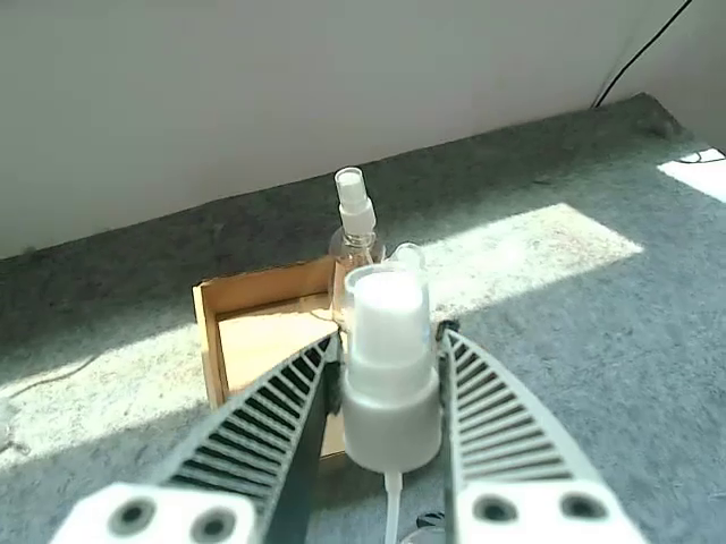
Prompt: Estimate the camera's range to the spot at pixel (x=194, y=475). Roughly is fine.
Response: 3 inches

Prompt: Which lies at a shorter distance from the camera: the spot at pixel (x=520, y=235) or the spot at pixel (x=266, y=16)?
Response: the spot at pixel (x=266, y=16)

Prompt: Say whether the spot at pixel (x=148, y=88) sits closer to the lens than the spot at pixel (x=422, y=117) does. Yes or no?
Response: yes

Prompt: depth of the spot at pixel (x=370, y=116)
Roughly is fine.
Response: 20 inches

